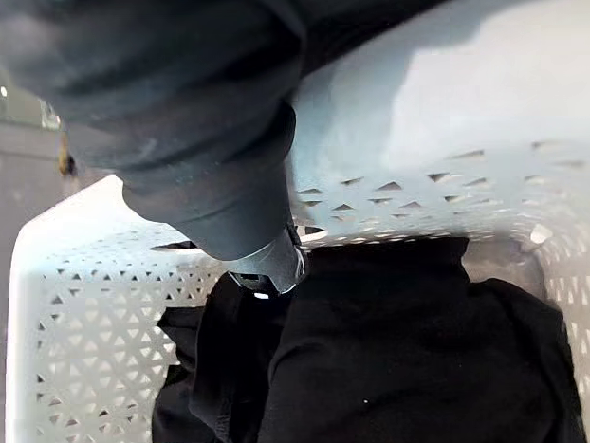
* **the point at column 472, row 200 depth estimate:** 9.2 cm
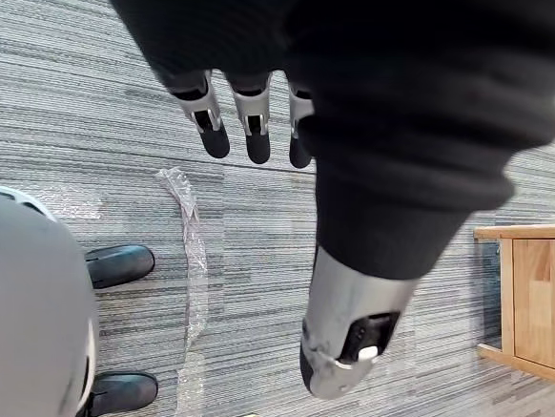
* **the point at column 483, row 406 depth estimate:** 84.7 cm
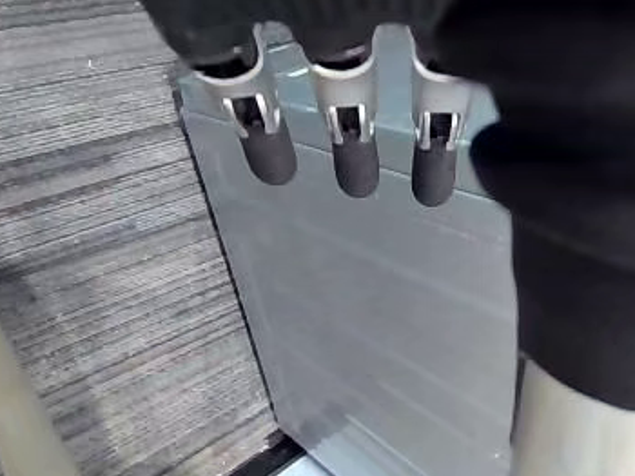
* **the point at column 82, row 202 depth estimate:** 59.3 cm
